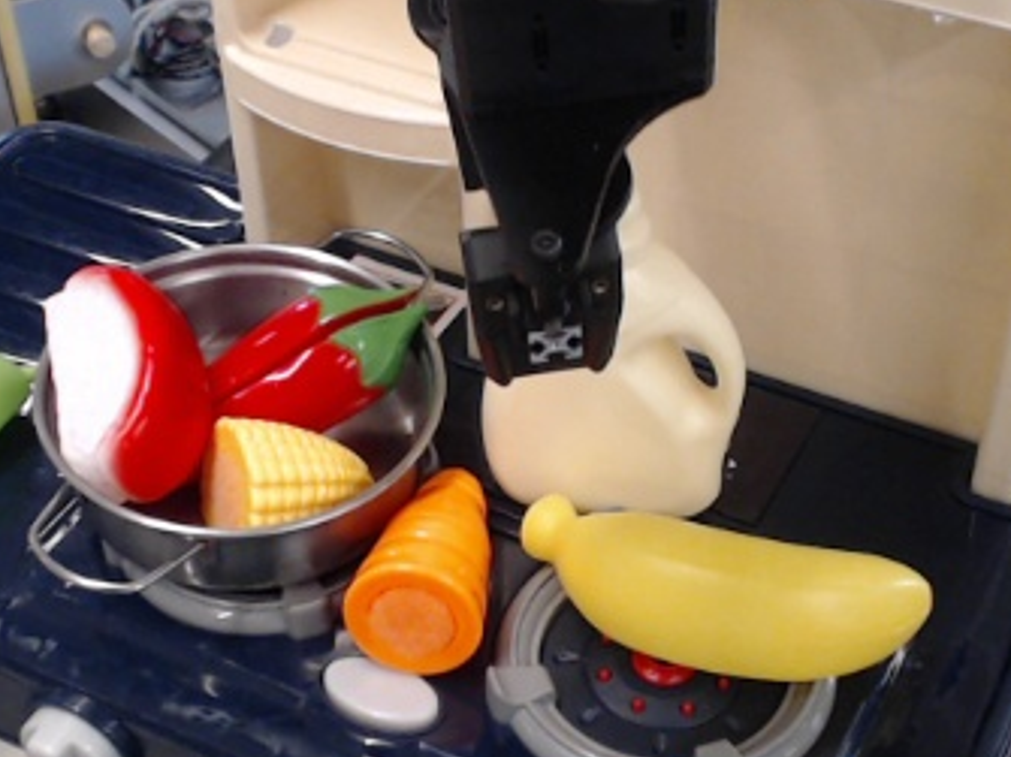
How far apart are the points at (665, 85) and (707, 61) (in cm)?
0.9
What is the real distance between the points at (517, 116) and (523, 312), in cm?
3.5
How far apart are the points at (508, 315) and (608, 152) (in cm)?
3.5
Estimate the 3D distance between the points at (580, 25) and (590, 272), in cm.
4.4
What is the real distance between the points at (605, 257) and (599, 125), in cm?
2.4
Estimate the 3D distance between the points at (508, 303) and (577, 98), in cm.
3.9
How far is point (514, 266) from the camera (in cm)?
31.8
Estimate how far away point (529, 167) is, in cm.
32.4
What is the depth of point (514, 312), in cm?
33.5
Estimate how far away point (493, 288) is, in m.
0.330
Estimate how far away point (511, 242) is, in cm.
31.7
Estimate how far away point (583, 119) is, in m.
0.329
